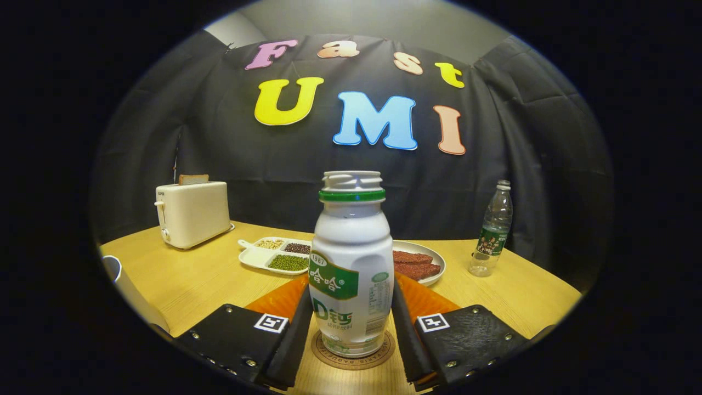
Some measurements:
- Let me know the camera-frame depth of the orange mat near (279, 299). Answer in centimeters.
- About 9.4 centimeters
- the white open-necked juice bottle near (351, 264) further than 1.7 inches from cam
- Yes
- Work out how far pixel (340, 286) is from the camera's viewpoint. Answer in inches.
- About 3.5 inches
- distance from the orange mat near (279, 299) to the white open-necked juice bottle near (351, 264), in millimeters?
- About 58 millimeters
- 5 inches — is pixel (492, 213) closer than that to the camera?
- No
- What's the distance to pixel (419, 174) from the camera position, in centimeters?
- About 66.6 centimeters
